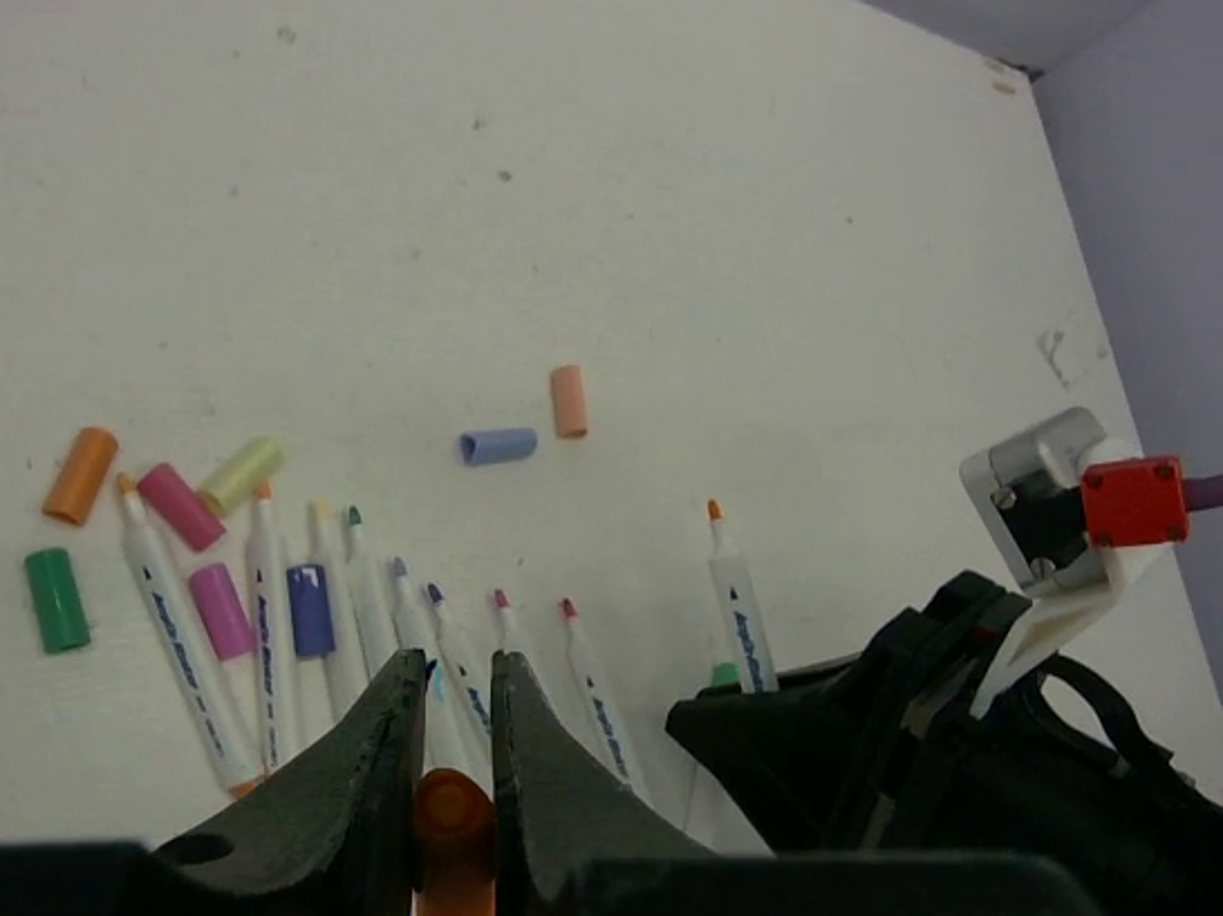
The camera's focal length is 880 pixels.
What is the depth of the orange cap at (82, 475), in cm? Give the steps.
Physical span ≈ 3.2 cm
Edges: (60, 521), (104, 430)
Span in the image = √((104 - 60)² + (521 - 430)²) = 101 px
Depth = focal length × physical span / span in the image = 880 × 3.2 / 101 = 27.9 cm
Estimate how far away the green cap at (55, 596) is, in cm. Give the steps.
Physical span ≈ 3.1 cm
Edges: (44, 549), (69, 649)
Span in the image = √((69 - 44)² + (649 - 549)²) = 103 px
Depth = focal length × physical span / span in the image = 880 × 3.1 / 103 = 26.5 cm
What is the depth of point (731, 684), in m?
0.352
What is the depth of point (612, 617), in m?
0.367
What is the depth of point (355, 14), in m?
0.381
